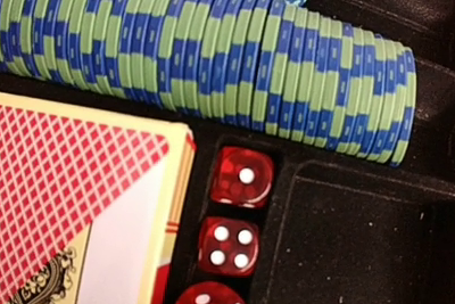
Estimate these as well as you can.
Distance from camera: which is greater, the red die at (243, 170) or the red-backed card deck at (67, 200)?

The red die

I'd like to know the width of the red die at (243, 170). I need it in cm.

Roughly 1.7 centimetres

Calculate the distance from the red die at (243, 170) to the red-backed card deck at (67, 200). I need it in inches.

Roughly 2.0 inches

